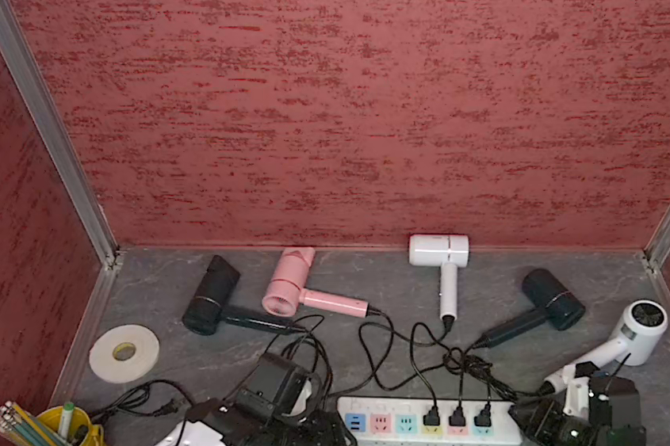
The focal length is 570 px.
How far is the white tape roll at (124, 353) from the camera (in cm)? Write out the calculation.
True size ≈ 12.2 cm
Opposite edges: (91, 353), (158, 353)
Size in pixels = 158 - 91 = 67 px
Depth = focal length * true size / size in pixels = 570 * 12.2 / 67 = 103.8 cm
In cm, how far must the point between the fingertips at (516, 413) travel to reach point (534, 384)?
10.8
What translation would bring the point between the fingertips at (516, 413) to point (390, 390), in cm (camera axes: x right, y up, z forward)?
-20.1, 2.5, 8.5
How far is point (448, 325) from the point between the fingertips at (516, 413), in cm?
23.0
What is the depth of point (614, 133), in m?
1.042
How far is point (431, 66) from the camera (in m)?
0.937
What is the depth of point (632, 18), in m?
0.880
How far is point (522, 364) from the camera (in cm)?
105.3
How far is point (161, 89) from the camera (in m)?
0.976
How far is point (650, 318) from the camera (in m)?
0.991
